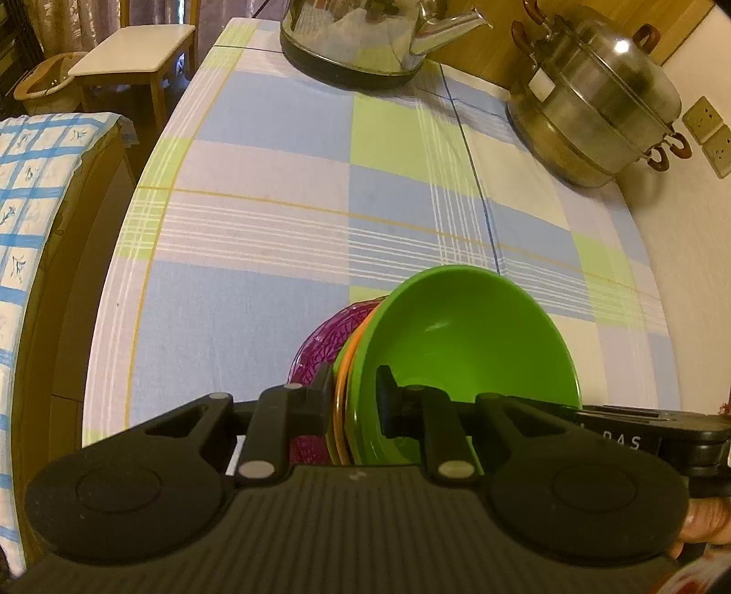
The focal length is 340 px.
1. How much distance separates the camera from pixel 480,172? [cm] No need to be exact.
43 cm
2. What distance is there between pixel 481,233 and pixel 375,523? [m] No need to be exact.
0.38 m
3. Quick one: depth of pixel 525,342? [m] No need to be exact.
0.19 m
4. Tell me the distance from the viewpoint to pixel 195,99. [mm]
334 mm
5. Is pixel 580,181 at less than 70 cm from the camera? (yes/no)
yes
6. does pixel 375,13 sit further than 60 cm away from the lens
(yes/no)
no
